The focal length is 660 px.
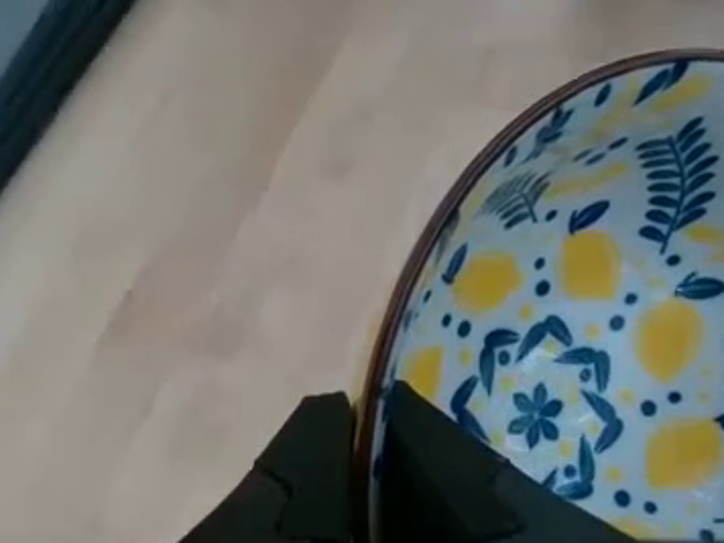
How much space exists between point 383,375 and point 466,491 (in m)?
0.03

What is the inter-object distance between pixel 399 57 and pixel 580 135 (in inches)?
15.32

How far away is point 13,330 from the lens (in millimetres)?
377

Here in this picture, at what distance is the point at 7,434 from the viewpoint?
356 mm

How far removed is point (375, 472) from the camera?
0.09 metres

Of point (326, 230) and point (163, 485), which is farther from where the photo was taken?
point (326, 230)

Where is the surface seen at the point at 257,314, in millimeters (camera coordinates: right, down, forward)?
(-64, 26, 395)

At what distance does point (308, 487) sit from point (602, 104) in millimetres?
86

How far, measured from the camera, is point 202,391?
37.6 centimetres

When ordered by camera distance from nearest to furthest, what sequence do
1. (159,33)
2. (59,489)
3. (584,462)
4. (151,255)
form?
(584,462) < (59,489) < (151,255) < (159,33)

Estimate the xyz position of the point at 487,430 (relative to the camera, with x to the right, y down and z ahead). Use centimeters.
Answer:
(2.5, 3.2, 13.6)

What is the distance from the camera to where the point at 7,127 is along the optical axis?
41.2 cm

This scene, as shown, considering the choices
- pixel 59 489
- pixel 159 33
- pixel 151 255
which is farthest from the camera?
pixel 159 33

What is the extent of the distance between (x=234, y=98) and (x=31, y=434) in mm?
260

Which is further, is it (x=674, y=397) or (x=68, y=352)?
(x=68, y=352)

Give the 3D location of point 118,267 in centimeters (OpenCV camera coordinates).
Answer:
(-15.2, -0.3, 39.7)

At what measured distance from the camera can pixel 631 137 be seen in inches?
5.21

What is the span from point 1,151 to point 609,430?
404 millimetres

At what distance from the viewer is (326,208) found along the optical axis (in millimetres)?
433

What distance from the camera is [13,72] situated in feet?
1.45

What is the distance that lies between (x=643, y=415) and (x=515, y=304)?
42 millimetres

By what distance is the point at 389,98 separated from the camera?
47.5 cm

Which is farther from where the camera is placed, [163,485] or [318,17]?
[318,17]
